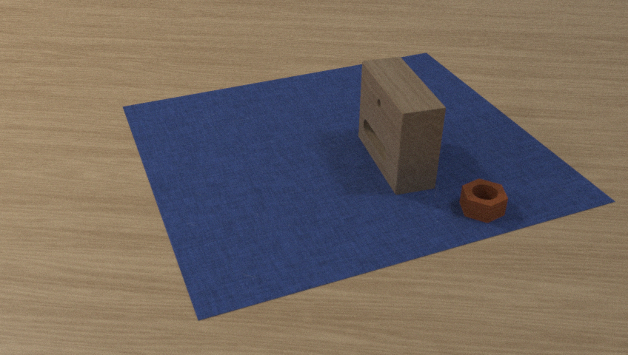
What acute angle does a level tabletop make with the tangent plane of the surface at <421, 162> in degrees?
90 degrees
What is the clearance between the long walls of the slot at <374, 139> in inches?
0.4 inches
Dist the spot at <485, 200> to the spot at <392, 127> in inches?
2.9 inches
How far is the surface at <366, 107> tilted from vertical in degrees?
0 degrees
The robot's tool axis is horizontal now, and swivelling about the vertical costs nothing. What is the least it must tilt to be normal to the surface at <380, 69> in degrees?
90 degrees
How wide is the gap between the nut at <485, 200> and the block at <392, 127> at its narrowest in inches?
0.8 inches
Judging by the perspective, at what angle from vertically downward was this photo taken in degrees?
55 degrees
